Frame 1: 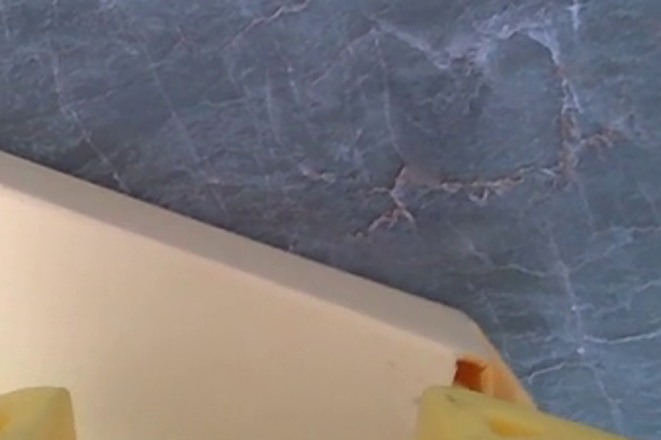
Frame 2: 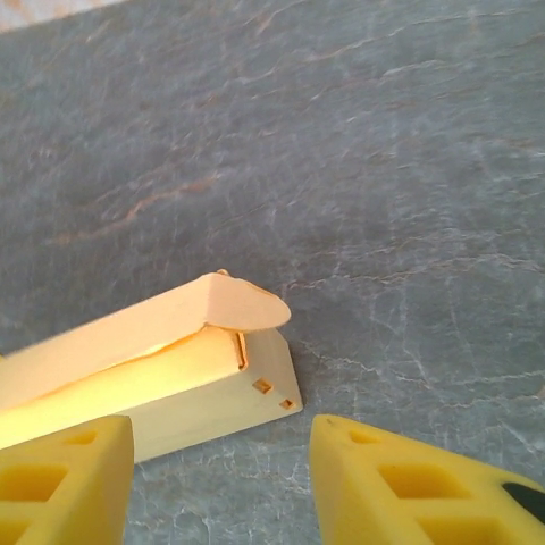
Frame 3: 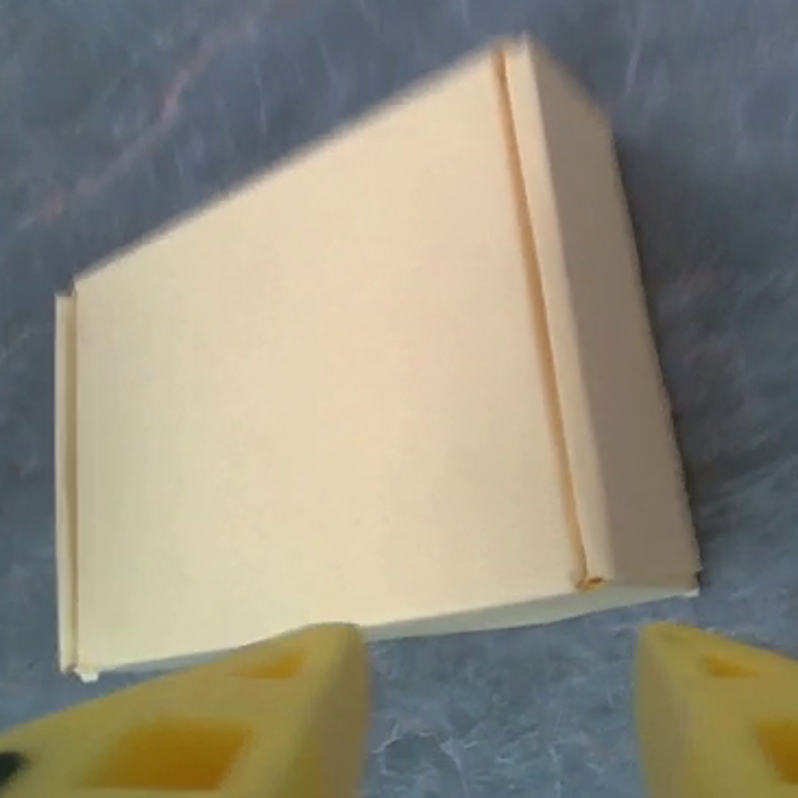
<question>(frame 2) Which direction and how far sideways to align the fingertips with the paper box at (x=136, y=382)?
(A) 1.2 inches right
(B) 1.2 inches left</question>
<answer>B</answer>
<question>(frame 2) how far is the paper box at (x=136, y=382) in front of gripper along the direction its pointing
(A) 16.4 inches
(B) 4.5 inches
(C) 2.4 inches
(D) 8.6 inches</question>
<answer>C</answer>
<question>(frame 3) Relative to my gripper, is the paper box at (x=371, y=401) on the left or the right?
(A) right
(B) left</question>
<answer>B</answer>
